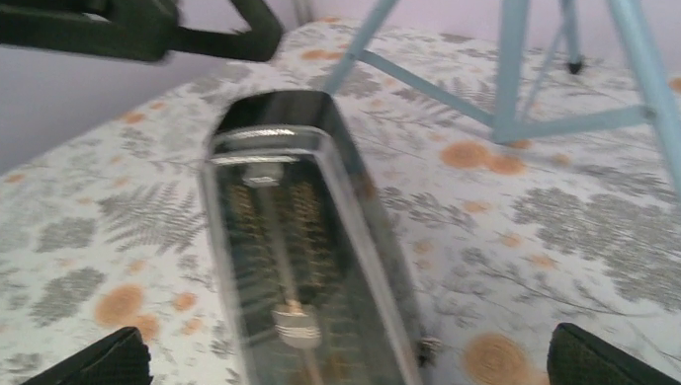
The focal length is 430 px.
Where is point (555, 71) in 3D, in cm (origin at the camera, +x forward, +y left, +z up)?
(52.2, -26.6, 14.9)

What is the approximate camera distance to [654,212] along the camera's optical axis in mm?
328

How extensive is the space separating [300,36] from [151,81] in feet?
0.879

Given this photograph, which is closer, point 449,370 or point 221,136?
point 221,136

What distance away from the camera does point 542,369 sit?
0.822 ft

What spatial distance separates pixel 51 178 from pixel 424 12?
1.906 ft

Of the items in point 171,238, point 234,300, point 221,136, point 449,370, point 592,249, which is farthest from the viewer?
point 171,238

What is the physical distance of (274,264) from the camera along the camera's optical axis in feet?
0.461

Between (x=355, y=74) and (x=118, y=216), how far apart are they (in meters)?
0.359

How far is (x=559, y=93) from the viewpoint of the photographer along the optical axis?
0.483 metres

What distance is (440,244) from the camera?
340 mm

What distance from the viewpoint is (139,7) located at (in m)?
0.110

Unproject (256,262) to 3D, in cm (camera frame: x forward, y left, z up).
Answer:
(14.1, 2.8, -2.3)

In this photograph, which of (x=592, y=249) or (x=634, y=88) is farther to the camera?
(x=634, y=88)

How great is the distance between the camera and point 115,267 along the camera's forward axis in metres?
0.381

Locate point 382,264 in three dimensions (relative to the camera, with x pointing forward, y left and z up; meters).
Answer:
(0.149, -0.015, -0.025)

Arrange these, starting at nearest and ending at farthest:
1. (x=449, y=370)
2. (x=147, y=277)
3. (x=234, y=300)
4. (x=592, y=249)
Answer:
1. (x=234, y=300)
2. (x=449, y=370)
3. (x=592, y=249)
4. (x=147, y=277)

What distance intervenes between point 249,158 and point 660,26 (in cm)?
54.6

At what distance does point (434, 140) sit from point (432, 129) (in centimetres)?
2.1

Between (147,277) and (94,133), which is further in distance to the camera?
(94,133)

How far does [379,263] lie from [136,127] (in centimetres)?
54.6

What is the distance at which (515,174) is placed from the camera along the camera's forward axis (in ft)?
1.278

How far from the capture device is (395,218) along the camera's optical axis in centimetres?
37.1
